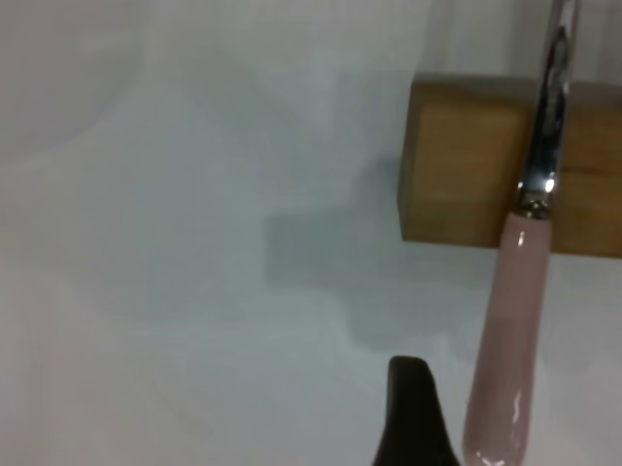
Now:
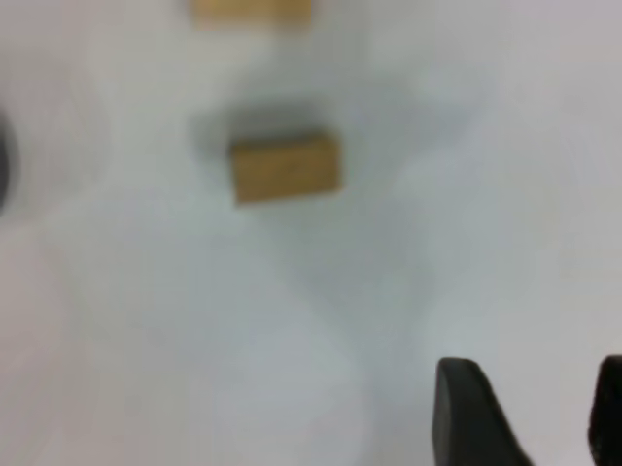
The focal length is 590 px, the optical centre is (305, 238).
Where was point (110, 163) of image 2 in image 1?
[154, 88]
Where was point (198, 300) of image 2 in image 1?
[275, 388]
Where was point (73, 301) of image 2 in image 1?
[49, 333]
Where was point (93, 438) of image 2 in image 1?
out of view
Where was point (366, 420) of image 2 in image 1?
out of view
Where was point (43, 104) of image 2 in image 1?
out of view
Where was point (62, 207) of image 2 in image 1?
[48, 158]
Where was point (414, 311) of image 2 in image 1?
out of view
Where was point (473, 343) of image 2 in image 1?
out of view
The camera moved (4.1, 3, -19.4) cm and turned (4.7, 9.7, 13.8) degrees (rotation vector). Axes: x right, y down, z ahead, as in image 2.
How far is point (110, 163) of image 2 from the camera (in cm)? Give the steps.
Same point in image 1: (154, 88)
Lens distortion: small
With the camera's turn undone = (154, 88) rotated by (-4.7, -9.7, -13.8) degrees = (18, 185)
Parallax in x = 18 - 110 = -92 px
Pixels from centre = 18 - 305 = -287 px
Depth = (focal length × move right - pixels from centre × move ahead) / parallax = (590 × 4.1 - (-287) × (-19.4)) / (-92) = (2419 - 5567.8) / (-92) = -3148.8 / (-92) = 34.2 cm
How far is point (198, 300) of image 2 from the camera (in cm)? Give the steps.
Same point in image 1: (275, 388)
Lens distortion: small
With the camera's turn undone = (275, 388) rotated by (-4.7, -9.7, -13.8) degrees = (217, 459)
Parallax in y = 459 - 300 = 159 px
Pixels from centre = 459 - 238 = 221 px
Depth = (focal length × move down - pixels from centre × move ahead) / parallax = (590 × 3 - 221 × (-19.4)) / 159 = (1770 - (-4287.4)) / 159 = 6057.4 / 159 = 38.1 cm
